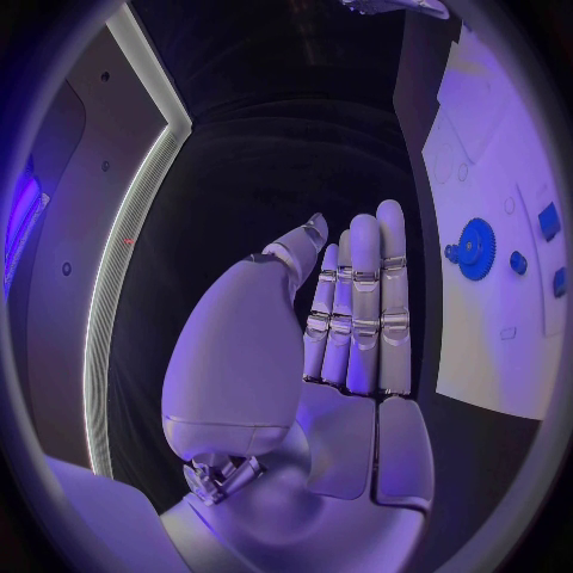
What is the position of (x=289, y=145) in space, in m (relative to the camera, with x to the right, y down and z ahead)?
(0.001, -0.615, 0.753)

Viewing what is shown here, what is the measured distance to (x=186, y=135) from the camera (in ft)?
3.919

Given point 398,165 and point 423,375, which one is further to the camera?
point 398,165

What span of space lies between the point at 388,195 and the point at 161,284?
46.19 inches

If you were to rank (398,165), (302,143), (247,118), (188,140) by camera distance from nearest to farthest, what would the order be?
1. (398,165)
2. (302,143)
3. (247,118)
4. (188,140)

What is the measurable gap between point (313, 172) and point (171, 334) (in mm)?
908

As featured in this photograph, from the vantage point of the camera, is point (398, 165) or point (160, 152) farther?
point (160, 152)

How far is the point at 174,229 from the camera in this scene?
814mm

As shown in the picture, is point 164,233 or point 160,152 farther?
point 160,152

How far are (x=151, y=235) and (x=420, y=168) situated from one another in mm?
1434

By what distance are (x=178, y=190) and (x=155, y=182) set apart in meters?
0.425

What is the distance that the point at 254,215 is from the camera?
2.227ft

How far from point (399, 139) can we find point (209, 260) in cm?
110.6

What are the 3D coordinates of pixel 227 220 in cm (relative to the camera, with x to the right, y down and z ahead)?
(-29.5, -25.3, 71.5)

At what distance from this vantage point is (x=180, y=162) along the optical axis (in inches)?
41.33

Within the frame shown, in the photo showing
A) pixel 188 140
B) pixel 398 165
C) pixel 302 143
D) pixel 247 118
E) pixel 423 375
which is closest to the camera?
pixel 423 375

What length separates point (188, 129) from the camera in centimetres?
119.1

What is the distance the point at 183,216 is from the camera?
82.1 cm

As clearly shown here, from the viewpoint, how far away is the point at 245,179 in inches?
29.86

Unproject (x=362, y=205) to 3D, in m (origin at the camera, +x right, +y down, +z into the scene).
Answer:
(0.289, -0.255, 0.573)

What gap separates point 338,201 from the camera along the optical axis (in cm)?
60.2

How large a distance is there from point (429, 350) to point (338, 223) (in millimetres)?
464

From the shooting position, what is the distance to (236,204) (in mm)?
725
